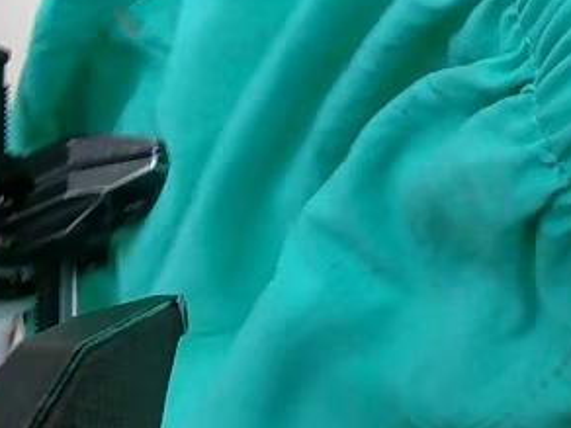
[request] Estimate how far from the lens the surface at (122,368) is.
[reply] 8.4 centimeters
[request] Estimate how far from the lens the surface at (411,368) is.
[reply] 12.0 centimeters
[request] Estimate how far from the lens the surface at (263,299) is.
[reply] 15.2 centimeters
